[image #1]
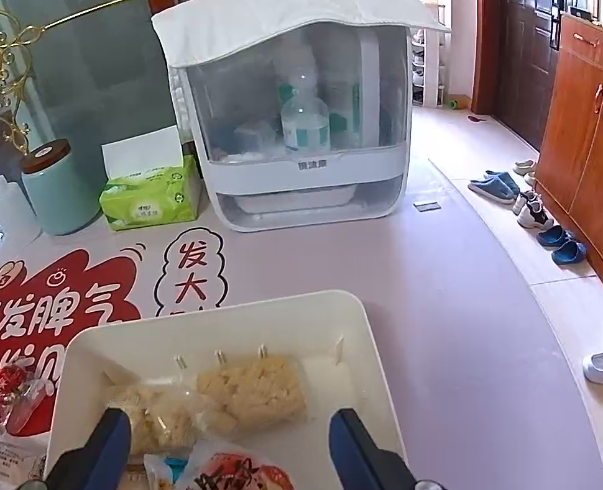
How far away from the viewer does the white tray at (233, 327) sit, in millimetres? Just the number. 300
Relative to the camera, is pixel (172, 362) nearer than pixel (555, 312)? yes
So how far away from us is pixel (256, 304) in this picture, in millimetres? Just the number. 289
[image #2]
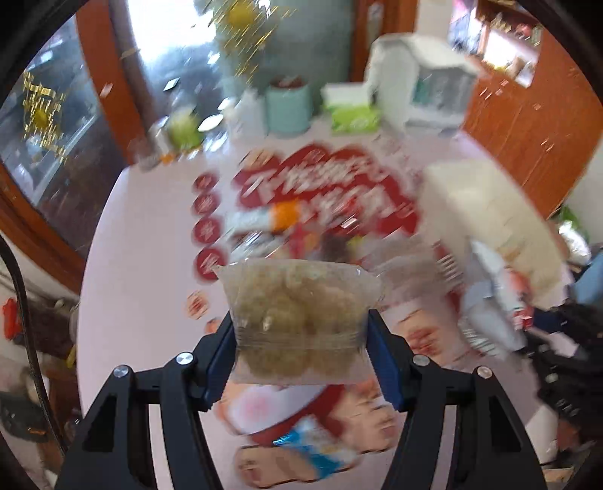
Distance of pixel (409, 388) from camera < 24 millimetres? no
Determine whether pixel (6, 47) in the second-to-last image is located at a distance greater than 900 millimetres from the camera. no
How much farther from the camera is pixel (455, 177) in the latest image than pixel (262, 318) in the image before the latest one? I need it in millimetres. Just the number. 76
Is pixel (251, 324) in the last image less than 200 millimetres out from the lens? yes
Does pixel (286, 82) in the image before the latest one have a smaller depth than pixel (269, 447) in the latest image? no
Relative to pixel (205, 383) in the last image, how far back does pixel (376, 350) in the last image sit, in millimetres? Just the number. 25
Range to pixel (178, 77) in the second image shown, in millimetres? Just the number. 384
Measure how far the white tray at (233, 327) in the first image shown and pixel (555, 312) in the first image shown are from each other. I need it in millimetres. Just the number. 1478
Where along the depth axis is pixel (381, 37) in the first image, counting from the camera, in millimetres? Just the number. 356
